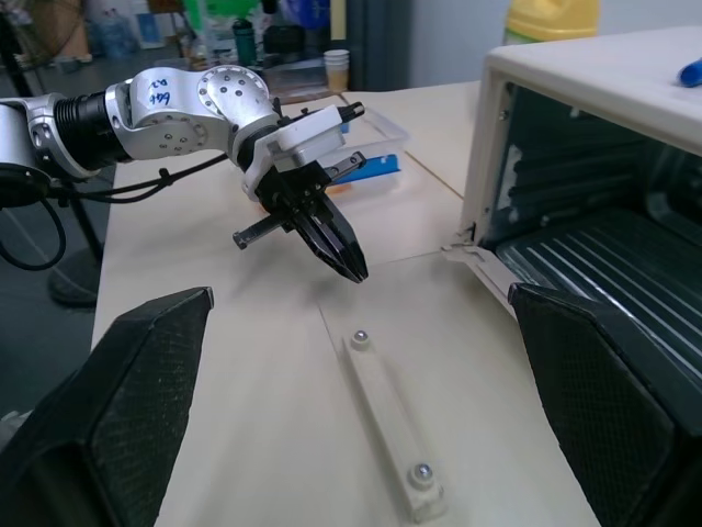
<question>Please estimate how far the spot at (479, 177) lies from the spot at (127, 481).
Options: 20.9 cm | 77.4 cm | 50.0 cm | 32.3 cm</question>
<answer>32.3 cm</answer>
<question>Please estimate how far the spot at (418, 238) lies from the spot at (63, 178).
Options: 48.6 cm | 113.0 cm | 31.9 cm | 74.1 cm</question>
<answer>31.9 cm</answer>
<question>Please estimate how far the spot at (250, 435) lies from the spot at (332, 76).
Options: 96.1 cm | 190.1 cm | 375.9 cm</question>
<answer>96.1 cm</answer>
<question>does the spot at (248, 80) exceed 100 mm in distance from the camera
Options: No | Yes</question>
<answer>Yes</answer>
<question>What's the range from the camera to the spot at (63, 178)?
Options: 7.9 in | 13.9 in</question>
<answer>13.9 in</answer>
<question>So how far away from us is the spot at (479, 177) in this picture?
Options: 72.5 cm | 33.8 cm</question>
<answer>33.8 cm</answer>
